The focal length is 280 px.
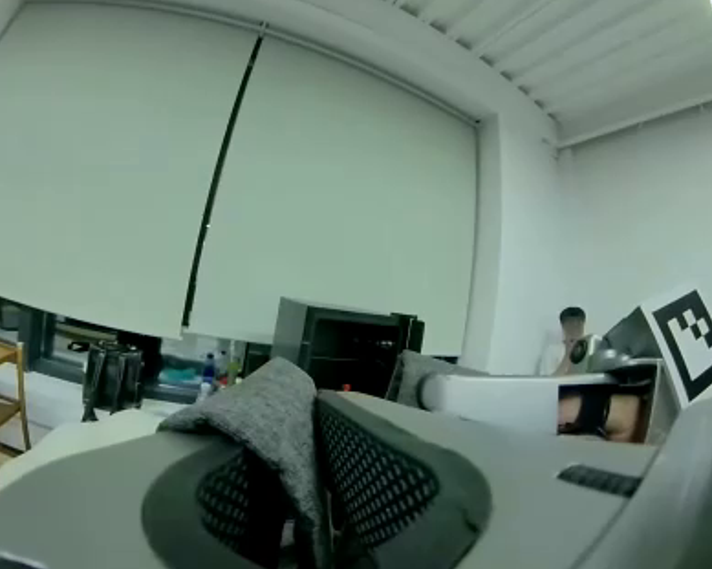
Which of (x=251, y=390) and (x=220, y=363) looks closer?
(x=251, y=390)

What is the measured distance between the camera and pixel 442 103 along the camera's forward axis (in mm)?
1743

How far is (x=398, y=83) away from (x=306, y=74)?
641mm

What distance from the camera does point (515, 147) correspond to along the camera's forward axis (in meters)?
1.866

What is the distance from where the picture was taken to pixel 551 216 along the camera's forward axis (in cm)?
211.0

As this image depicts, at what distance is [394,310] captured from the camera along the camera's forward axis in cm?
160.9

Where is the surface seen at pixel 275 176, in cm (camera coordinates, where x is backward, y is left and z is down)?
(-126.3, 39.4, -53.6)

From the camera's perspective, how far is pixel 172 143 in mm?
1022

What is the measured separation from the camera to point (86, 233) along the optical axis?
87.3 centimetres

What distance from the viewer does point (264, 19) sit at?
1.109 m

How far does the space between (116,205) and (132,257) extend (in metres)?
0.253

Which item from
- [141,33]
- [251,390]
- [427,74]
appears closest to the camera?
[251,390]

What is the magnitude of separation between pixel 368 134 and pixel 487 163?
967 mm

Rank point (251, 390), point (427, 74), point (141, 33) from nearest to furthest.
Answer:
point (251, 390)
point (141, 33)
point (427, 74)

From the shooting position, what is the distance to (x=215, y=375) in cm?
149.3

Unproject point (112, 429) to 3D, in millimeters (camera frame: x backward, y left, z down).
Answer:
(-719, 843, 553)

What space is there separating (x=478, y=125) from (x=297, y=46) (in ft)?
4.849

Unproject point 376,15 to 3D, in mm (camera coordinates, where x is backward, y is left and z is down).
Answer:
(-1229, -179, -1601)

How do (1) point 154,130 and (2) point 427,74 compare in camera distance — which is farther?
(2) point 427,74

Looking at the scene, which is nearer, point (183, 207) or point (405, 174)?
point (183, 207)

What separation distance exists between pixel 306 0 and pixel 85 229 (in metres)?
1.668

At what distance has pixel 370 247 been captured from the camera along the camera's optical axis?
1521 mm

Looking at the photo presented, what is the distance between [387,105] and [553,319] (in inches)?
83.46
